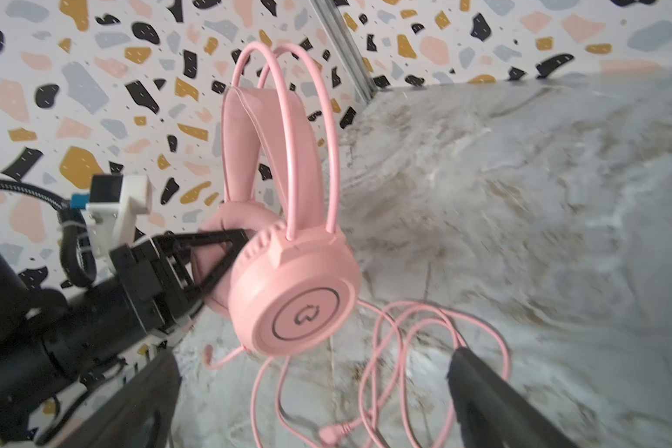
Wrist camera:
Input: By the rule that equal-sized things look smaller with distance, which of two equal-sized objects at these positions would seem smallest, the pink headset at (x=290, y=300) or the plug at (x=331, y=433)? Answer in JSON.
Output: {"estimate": "the plug"}
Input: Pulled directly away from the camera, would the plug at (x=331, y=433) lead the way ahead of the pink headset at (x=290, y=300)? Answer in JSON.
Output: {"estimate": "yes"}
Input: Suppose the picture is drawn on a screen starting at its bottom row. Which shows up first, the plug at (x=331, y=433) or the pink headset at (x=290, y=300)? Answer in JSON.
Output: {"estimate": "the plug"}
